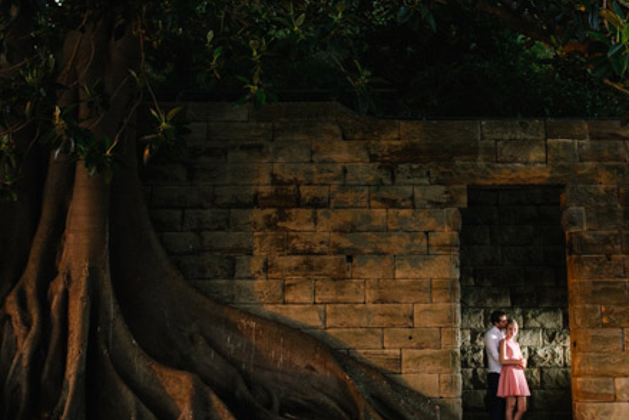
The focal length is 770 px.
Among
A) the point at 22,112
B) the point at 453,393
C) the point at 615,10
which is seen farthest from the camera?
the point at 453,393

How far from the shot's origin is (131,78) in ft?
21.5

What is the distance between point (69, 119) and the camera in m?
5.38

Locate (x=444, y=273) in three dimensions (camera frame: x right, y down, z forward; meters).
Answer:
(1.21, 0.59, 7.10)

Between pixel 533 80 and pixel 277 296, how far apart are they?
4.51 m

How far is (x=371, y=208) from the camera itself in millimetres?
7220

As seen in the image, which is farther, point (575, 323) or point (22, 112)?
point (575, 323)

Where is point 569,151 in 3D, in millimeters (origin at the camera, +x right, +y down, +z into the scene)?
(2449, -564, 7191)

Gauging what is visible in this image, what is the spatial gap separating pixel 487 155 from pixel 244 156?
2.32 meters

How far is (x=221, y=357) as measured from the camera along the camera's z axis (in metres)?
6.68

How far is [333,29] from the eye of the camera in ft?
18.3

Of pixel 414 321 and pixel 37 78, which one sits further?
pixel 414 321

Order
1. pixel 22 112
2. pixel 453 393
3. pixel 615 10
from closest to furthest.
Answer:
pixel 615 10, pixel 22 112, pixel 453 393

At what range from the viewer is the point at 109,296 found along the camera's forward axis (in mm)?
6363

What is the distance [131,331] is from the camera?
646cm

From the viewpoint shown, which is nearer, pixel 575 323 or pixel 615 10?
pixel 615 10

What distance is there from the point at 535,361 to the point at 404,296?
9.97 feet

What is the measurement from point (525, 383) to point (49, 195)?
15.8 ft

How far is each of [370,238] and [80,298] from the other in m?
2.54

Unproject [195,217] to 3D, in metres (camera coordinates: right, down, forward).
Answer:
(-1.10, 0.06, 7.35)

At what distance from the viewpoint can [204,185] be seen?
7395mm

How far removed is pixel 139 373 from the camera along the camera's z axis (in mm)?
6193

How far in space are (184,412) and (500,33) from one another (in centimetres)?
601
